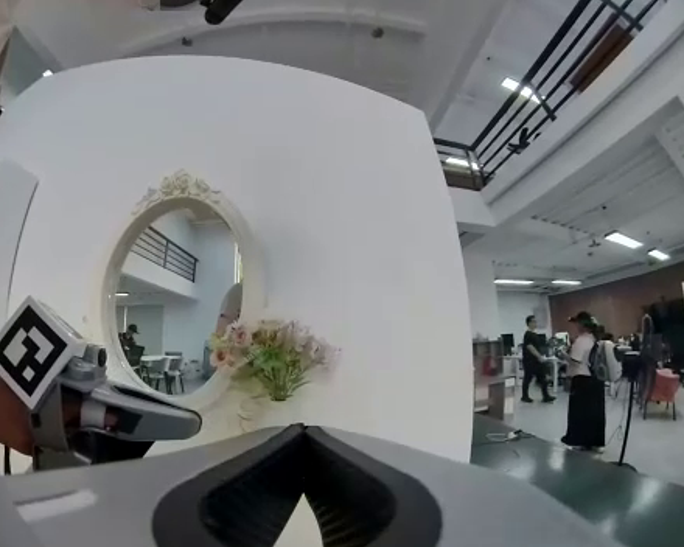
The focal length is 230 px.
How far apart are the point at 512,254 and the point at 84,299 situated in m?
5.078

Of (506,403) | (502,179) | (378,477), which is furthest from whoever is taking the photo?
(506,403)

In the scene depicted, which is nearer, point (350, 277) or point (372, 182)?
point (350, 277)

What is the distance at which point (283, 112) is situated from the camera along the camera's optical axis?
0.787 m

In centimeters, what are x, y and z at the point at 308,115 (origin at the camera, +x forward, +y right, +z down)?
(80.1, -10.4, -58.1)

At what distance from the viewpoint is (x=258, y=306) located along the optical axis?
54.0 cm

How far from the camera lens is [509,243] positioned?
343.0 cm

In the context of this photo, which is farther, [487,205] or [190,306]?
[487,205]

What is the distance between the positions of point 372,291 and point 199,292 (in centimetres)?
47.6

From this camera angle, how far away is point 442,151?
3182 mm

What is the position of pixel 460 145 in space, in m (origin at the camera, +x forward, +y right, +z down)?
(3.106, 1.683, -1.821)

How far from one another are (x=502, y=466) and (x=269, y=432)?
2398 millimetres

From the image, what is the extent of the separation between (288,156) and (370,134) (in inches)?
12.49

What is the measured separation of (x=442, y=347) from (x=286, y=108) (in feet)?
3.181

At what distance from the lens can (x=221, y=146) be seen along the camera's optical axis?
69.6 centimetres

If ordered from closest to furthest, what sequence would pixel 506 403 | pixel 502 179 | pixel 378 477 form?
1. pixel 378 477
2. pixel 502 179
3. pixel 506 403

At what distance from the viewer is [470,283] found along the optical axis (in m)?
4.030

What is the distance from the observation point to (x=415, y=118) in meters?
0.918

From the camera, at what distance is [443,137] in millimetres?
4331

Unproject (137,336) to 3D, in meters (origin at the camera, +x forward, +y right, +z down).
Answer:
(0.514, -0.591, 0.164)

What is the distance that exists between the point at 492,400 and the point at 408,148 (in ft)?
14.323

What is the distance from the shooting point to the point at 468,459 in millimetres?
564

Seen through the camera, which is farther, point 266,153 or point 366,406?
point 266,153
